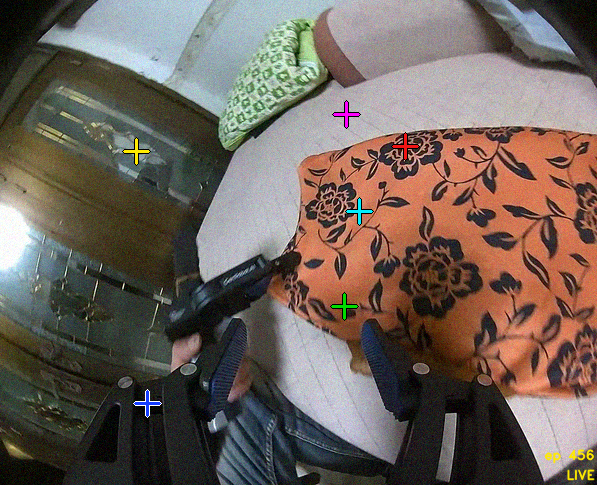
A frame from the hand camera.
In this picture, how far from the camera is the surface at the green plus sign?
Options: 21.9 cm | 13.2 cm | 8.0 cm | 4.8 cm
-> 21.9 cm
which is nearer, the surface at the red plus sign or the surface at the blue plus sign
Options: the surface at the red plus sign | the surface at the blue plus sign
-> the surface at the blue plus sign
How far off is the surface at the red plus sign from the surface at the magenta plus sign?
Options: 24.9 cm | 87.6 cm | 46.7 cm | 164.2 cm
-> 24.9 cm
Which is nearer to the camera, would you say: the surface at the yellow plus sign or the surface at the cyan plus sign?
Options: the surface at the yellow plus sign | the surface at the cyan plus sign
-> the surface at the cyan plus sign
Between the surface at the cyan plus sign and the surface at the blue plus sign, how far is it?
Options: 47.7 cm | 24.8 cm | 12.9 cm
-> 24.8 cm
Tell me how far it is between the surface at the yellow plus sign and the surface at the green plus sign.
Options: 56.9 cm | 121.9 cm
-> 121.9 cm
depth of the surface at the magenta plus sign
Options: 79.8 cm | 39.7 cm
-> 39.7 cm
